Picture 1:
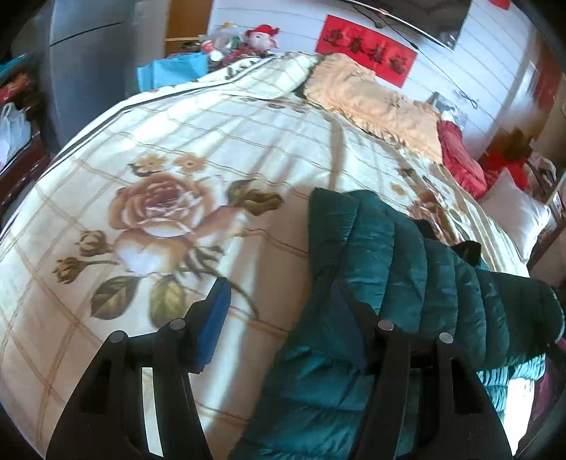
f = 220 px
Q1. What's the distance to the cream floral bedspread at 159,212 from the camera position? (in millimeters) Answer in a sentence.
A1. The cream floral bedspread at 159,212 sits 245 mm from the camera.

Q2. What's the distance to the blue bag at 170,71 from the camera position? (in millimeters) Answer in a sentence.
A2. The estimated depth of the blue bag at 170,71 from the camera is 589 mm.

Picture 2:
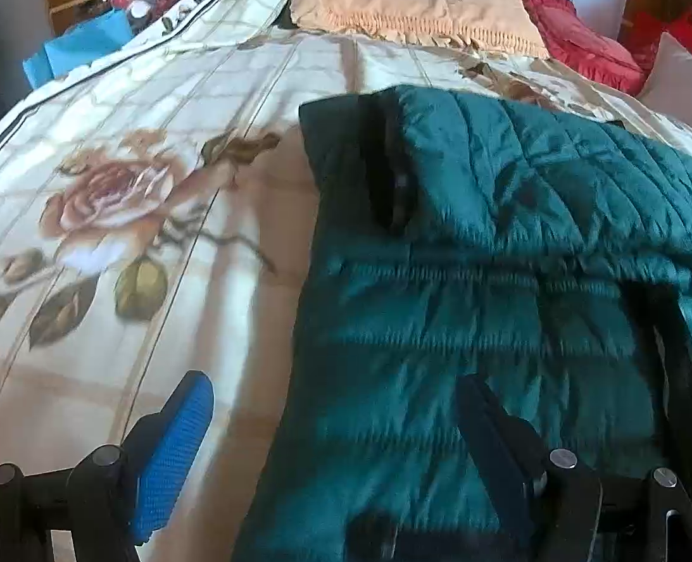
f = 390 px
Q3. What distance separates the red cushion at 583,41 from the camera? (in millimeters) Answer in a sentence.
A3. The camera is separated from the red cushion at 583,41 by 753 mm.

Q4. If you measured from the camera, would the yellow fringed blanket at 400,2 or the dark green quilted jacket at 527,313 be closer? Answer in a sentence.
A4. Of the dark green quilted jacket at 527,313 and the yellow fringed blanket at 400,2, the one nearer the lens is the dark green quilted jacket.

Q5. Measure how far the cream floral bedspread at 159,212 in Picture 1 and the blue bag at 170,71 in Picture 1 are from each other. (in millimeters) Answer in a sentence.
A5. The blue bag at 170,71 in Picture 1 lies at a distance from the cream floral bedspread at 159,212 in Picture 1 of about 738 mm.

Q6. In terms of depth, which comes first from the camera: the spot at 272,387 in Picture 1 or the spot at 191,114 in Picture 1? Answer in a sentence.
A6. Between the spot at 272,387 in Picture 1 and the spot at 191,114 in Picture 1, the one more in the foreground is the spot at 272,387 in Picture 1.

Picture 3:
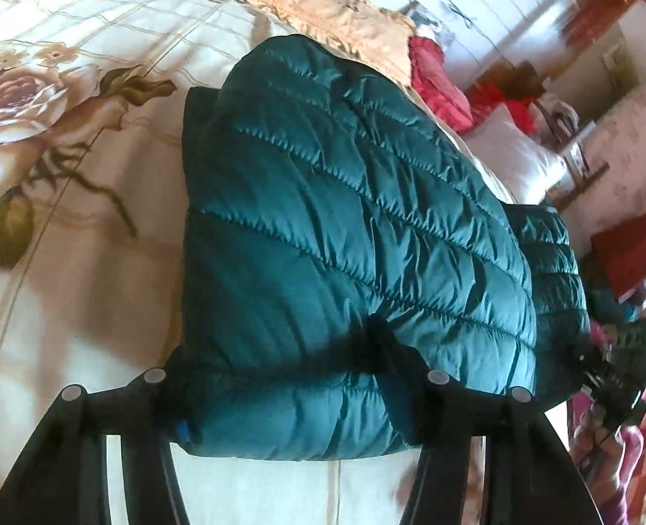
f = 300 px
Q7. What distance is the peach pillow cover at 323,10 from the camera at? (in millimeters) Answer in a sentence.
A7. The depth of the peach pillow cover at 323,10 is 640 mm.

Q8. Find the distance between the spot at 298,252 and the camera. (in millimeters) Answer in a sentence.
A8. The z-distance from the camera to the spot at 298,252 is 110 mm.

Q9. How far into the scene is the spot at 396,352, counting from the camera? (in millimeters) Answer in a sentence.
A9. The distance from the camera to the spot at 396,352 is 99 mm.

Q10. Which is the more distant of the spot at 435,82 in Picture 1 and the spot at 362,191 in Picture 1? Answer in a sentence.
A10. Given the spot at 435,82 in Picture 1 and the spot at 362,191 in Picture 1, the farther one from the lens is the spot at 435,82 in Picture 1.

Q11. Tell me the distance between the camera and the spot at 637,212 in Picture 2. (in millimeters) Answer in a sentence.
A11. The spot at 637,212 in Picture 2 sits 178 mm from the camera.

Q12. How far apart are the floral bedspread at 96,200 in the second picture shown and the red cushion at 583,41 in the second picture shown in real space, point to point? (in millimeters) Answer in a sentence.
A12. The 3D distance between the floral bedspread at 96,200 in the second picture shown and the red cushion at 583,41 in the second picture shown comes to 1133 mm.

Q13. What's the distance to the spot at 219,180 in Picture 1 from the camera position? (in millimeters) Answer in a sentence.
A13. Judging by eye, the spot at 219,180 in Picture 1 is 302 mm from the camera.

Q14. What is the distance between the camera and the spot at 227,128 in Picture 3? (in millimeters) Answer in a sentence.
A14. The range from the camera to the spot at 227,128 in Picture 3 is 118 mm.

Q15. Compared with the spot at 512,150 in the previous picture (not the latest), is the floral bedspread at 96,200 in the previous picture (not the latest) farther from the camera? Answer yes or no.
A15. Yes

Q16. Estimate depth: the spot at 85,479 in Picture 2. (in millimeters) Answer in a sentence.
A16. The spot at 85,479 in Picture 2 lies at roughly 60 mm from the camera.

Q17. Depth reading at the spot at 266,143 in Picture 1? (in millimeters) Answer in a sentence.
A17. The distance between the lens and the spot at 266,143 in Picture 1 is 390 mm.

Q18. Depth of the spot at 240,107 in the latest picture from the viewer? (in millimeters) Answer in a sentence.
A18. The spot at 240,107 in the latest picture has a depth from the camera of 122 mm.

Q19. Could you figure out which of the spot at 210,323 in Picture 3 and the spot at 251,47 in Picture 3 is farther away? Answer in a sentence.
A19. Between the spot at 251,47 in Picture 3 and the spot at 210,323 in Picture 3, the one that lies farther from the camera is the spot at 251,47 in Picture 3.

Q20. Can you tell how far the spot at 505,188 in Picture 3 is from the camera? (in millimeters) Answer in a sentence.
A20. The camera is separated from the spot at 505,188 in Picture 3 by 830 mm.

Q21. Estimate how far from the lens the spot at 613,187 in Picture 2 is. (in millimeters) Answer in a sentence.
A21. The spot at 613,187 in Picture 2 lies at roughly 192 mm from the camera.

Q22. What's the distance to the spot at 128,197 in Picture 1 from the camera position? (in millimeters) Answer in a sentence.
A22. The distance from the camera to the spot at 128,197 in Picture 1 is 246 mm.

